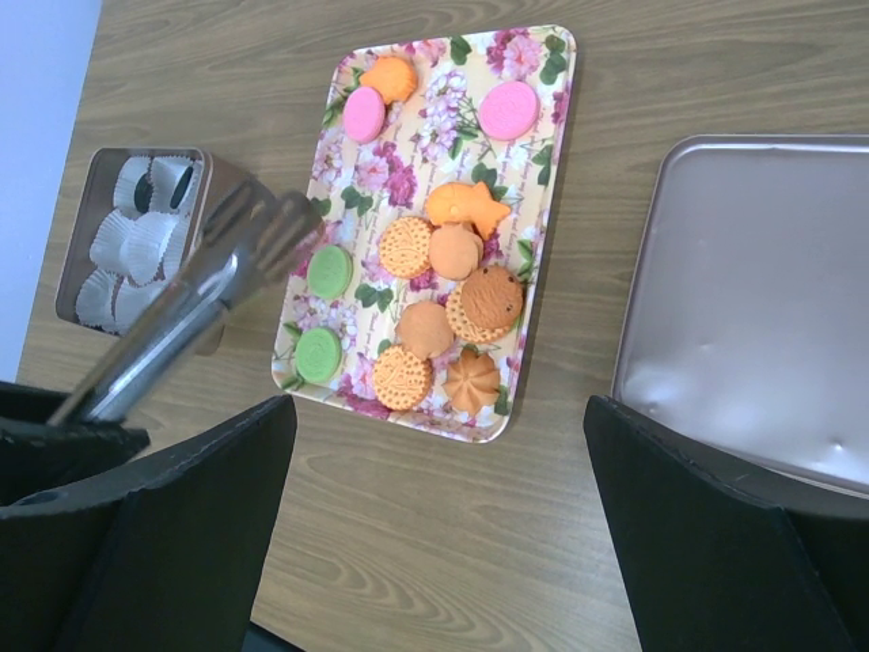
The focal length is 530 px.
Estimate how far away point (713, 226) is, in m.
0.318
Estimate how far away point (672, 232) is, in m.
0.328
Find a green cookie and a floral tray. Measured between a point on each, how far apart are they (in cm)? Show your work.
Green cookie: at (318, 347), depth: about 42.9 cm
Floral tray: at (432, 143), depth: about 41.4 cm
Difference across the image: about 18.4 cm
Depth difference = 42.9 - 41.4 = 1.5 cm
Total distance = sqrt(difference across the image^2 + depth difference^2) = sqrt(18.4^2 + 1.5^2) = 18.5 cm
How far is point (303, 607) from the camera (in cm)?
41.7
